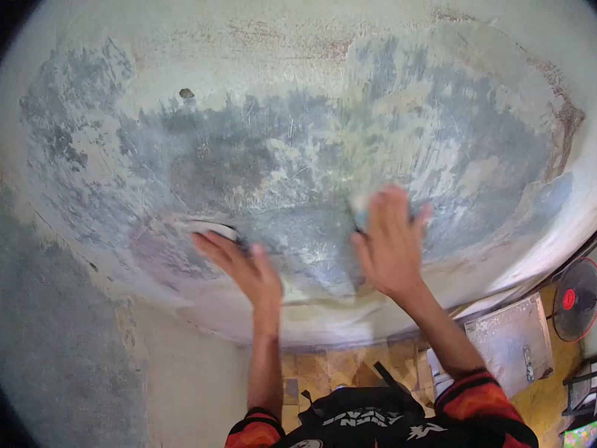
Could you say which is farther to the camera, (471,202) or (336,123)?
(471,202)

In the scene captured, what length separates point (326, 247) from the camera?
0.375 meters

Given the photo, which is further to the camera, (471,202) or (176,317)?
(176,317)

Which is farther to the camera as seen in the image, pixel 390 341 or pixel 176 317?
pixel 390 341

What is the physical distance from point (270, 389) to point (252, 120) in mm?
430

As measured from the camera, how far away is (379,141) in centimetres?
20.9

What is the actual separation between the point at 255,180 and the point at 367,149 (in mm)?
126

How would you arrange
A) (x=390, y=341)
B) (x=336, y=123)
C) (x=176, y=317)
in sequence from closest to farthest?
1. (x=336, y=123)
2. (x=176, y=317)
3. (x=390, y=341)

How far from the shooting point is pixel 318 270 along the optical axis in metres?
0.444

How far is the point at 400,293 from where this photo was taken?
30.5 cm

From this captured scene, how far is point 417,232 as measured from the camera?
0.983ft

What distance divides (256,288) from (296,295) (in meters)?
0.225

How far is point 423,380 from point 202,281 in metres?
1.567

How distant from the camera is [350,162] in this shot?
233 millimetres

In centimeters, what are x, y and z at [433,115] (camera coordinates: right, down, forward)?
(13.1, -10.8, 17.8)

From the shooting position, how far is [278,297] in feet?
1.169

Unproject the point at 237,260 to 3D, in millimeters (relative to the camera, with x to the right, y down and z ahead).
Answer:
(-94, 56, 343)

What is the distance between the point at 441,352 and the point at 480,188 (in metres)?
0.276

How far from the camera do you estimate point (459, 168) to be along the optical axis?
0.229 metres

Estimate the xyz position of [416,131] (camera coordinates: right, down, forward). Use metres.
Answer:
(0.118, -0.094, 0.196)

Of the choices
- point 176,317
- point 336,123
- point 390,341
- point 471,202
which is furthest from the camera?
point 390,341

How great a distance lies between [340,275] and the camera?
46.9 cm

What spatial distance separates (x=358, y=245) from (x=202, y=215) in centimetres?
22.7
